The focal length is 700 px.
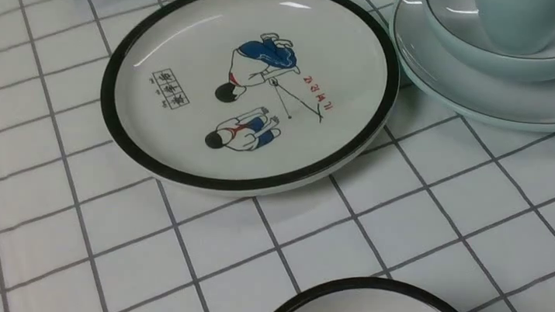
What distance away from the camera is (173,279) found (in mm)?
388

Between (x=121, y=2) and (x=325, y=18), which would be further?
(x=121, y=2)

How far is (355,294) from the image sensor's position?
31.3 centimetres

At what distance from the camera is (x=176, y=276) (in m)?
0.388

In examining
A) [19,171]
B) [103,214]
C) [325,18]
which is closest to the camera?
[103,214]

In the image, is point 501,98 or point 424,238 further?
point 501,98

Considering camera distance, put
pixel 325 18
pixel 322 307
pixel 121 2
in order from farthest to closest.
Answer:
1. pixel 121 2
2. pixel 325 18
3. pixel 322 307

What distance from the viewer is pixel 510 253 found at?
37.5 cm

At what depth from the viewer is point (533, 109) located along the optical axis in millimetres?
427

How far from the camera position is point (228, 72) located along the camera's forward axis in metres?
0.478

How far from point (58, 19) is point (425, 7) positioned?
27.5cm

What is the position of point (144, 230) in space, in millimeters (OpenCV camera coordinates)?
(-75, 43, 410)

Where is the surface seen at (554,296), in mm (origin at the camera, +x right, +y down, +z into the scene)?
(144, 74, 356)

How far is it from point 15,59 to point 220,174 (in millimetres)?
193

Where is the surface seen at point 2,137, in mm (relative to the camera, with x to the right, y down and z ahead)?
(-174, -12, 467)

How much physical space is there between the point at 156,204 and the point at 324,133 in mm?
109

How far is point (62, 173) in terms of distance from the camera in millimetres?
443

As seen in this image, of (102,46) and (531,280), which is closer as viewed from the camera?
(531,280)

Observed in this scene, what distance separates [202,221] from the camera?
1.344 feet

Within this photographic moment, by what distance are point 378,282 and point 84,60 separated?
0.292 metres

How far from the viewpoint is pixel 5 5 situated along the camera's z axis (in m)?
0.553

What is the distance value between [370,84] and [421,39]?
0.051 meters

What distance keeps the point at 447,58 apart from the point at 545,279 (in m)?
0.159
